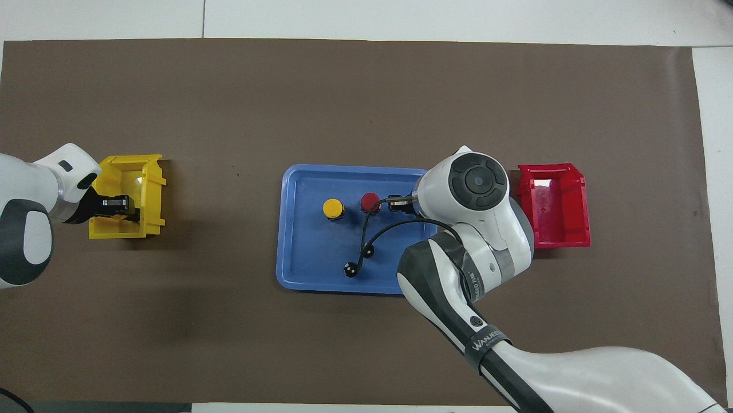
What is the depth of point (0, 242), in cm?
47.0
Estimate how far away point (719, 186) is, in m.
0.862
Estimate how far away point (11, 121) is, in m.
0.882
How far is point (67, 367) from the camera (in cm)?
81.5
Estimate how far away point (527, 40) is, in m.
0.899
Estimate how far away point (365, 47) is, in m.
0.895
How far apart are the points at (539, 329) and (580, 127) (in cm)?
45.5
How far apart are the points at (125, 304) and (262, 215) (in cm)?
34.6
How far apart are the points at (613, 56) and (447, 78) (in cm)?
38.3
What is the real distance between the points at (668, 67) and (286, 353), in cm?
105.7
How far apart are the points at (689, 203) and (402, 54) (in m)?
0.708
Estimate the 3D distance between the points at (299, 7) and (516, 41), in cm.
50.8
